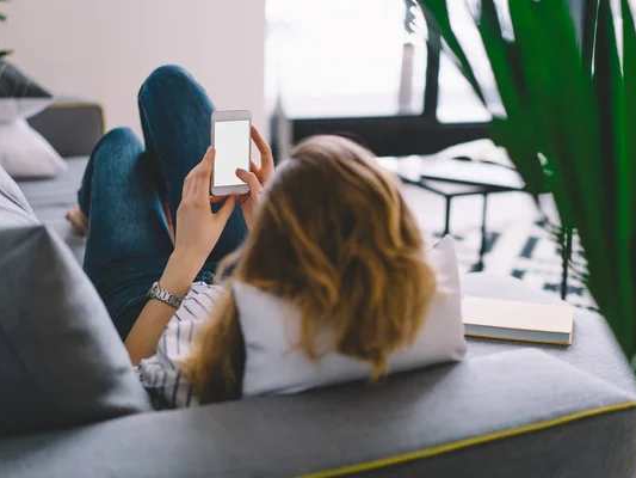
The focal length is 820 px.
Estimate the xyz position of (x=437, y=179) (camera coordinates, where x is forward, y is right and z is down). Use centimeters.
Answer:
(280, 41, -20)

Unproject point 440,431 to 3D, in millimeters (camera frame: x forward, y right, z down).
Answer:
(797, 120, 188)

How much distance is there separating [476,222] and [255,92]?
120 cm

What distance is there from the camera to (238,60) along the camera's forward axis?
3.77 meters

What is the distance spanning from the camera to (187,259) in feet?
4.20

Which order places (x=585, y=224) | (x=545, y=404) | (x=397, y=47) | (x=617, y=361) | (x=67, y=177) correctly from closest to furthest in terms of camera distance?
1. (x=585, y=224)
2. (x=545, y=404)
3. (x=617, y=361)
4. (x=67, y=177)
5. (x=397, y=47)

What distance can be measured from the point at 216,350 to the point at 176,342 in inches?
3.5

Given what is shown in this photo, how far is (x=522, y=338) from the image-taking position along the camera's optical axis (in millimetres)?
1398

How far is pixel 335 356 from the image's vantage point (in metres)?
0.86

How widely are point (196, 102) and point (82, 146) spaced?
124 centimetres

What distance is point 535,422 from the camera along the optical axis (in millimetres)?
822

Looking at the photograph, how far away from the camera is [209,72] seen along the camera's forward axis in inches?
147

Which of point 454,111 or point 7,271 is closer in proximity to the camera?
point 7,271

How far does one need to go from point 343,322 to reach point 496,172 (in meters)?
2.14

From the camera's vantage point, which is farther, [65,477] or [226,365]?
[226,365]

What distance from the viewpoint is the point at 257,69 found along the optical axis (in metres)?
3.83

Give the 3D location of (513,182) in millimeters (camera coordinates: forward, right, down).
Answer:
(2755, 660, -191)

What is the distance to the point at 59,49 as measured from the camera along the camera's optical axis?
135 inches

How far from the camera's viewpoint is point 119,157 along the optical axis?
1.85 m

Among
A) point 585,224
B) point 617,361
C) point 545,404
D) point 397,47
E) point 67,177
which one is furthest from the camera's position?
point 397,47

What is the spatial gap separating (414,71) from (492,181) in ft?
6.48

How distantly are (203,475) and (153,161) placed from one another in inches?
49.2
